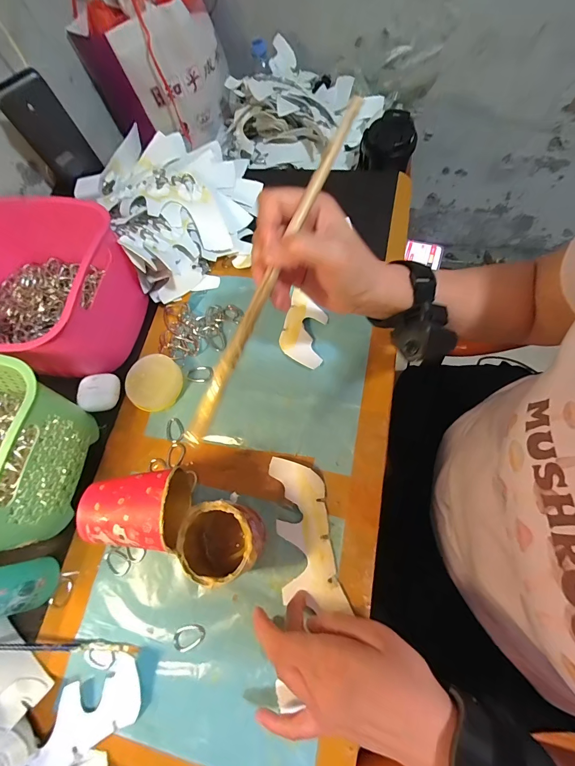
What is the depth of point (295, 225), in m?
0.244
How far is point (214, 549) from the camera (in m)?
0.289
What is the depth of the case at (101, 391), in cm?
43.1
